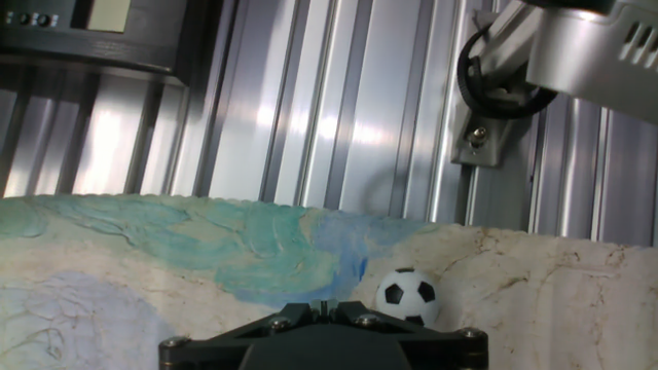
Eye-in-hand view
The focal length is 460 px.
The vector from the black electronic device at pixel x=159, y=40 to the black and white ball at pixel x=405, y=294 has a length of 18 cm.
